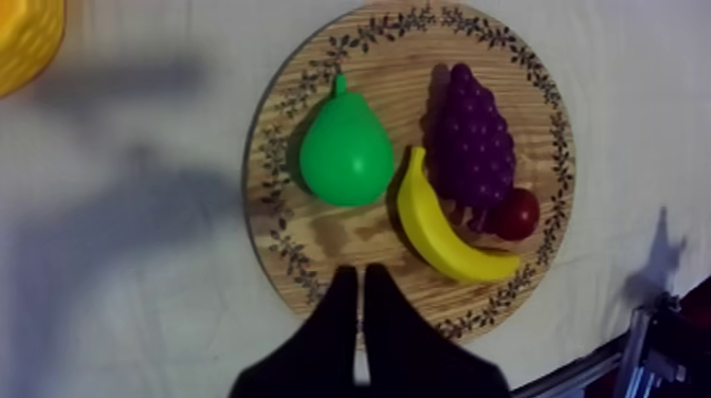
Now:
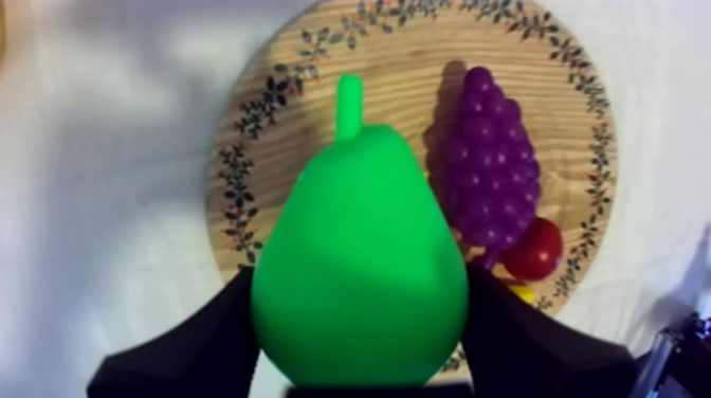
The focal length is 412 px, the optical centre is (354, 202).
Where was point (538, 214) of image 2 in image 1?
[514, 186]
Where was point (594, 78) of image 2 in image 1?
[546, 77]
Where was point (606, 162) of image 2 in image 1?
[565, 144]
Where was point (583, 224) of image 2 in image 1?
[553, 198]
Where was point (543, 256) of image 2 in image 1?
[524, 215]
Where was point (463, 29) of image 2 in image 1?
[446, 39]
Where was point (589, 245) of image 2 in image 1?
[560, 216]
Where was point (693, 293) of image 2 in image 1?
[660, 272]
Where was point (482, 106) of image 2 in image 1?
[465, 90]
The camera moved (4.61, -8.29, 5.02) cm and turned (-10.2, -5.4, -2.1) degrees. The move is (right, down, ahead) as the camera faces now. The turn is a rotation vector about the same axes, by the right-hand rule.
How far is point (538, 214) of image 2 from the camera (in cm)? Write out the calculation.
Same point in image 1: (514, 186)
Lens distortion: too large to triangulate
Depth ~ 30.7 cm
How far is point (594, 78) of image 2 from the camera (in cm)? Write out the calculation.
Same point in image 1: (546, 77)
Lens distortion: too large to triangulate
Depth ~ 27.3 cm
